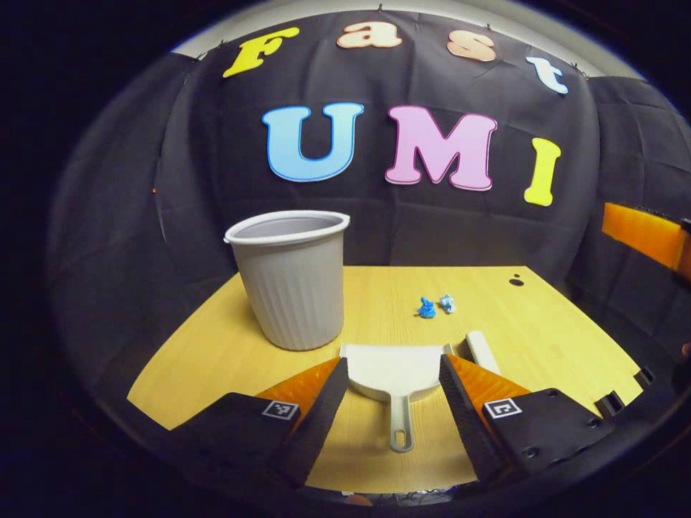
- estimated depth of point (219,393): 0.241m
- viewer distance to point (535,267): 0.558m
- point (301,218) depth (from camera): 0.391m
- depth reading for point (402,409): 0.193m
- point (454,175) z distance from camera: 0.489m
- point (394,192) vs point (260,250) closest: point (260,250)
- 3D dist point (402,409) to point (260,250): 0.256m
